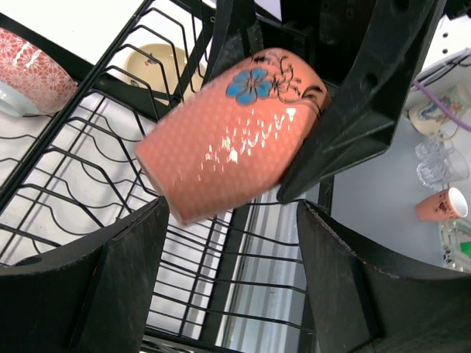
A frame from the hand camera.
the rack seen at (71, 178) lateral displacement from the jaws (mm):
left 214
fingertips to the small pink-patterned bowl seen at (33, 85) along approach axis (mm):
188
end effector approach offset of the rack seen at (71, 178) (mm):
149
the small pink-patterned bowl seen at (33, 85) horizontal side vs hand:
left
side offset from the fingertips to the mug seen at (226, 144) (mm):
left 3
